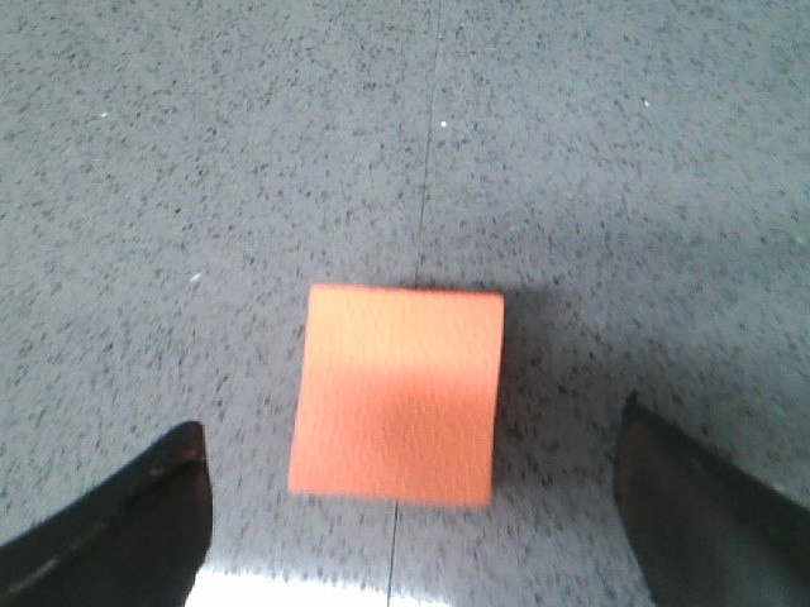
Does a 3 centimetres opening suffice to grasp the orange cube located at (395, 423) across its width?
No

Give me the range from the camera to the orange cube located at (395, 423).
About 18.2 centimetres

